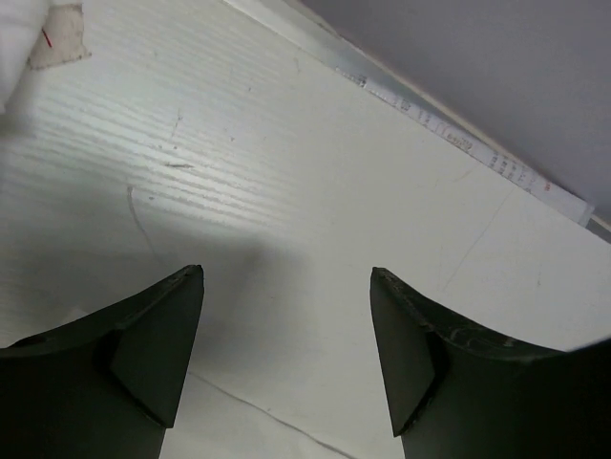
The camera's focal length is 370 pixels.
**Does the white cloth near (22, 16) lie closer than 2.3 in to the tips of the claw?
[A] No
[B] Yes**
A

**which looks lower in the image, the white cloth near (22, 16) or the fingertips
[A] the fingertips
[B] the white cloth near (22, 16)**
A

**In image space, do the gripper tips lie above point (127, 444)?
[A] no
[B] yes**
B

